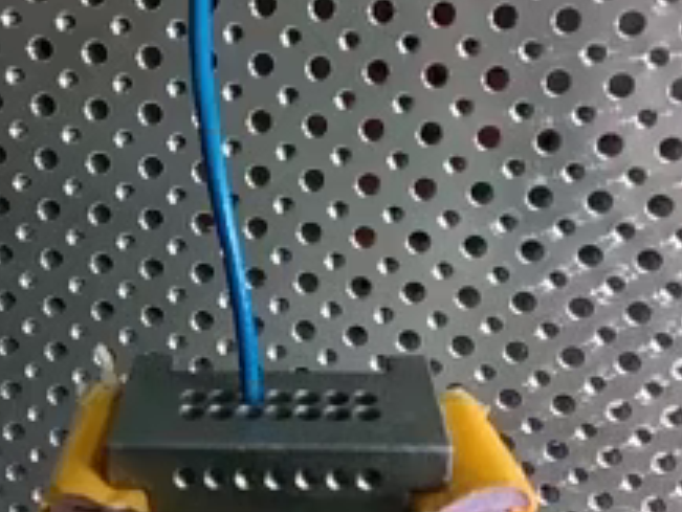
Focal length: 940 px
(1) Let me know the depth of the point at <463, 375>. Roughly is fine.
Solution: It's 37 centimeters away.
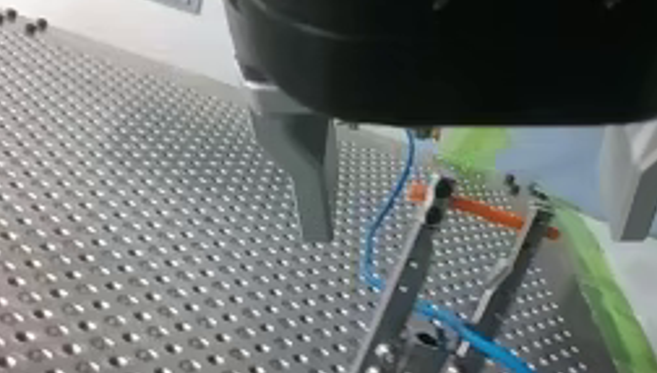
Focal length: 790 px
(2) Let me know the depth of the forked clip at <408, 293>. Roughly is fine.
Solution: It's 19 centimeters away.
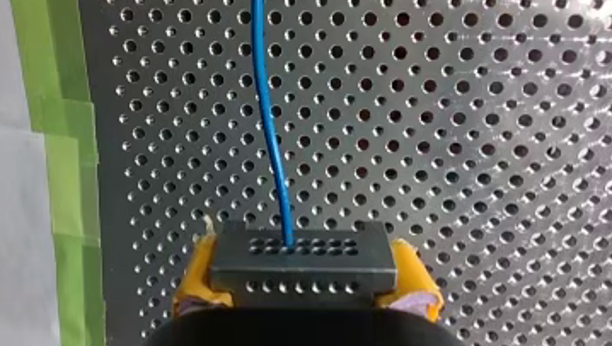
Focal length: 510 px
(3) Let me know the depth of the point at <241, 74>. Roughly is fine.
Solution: It's 34 centimeters away.
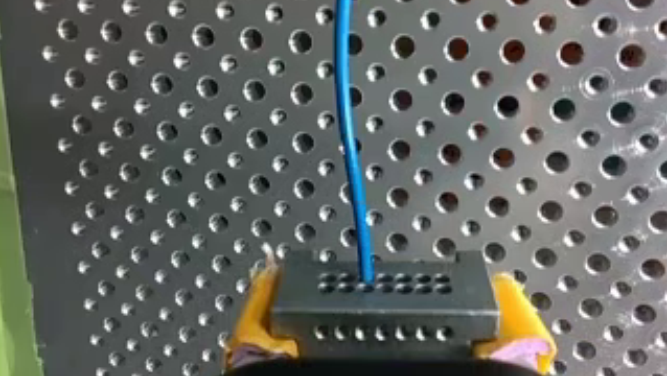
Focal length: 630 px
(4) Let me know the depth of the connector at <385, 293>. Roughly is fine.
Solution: It's 11 centimeters away.
